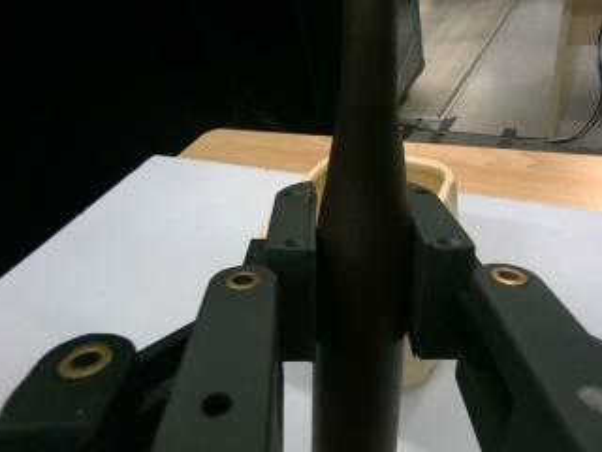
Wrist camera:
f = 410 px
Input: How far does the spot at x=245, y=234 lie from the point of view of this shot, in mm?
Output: Approximately 387 mm.
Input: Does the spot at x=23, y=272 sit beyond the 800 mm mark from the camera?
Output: No.
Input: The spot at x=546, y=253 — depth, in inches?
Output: Approximately 11.0 in.
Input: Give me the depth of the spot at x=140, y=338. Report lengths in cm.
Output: Approximately 32.8 cm.
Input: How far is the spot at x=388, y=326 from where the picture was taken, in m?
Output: Approximately 0.086 m.
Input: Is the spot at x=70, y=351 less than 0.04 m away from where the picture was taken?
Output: No.
